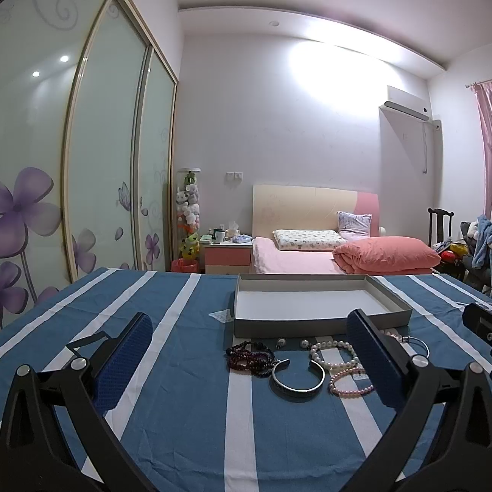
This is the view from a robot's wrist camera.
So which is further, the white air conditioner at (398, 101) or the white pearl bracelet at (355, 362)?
The white air conditioner
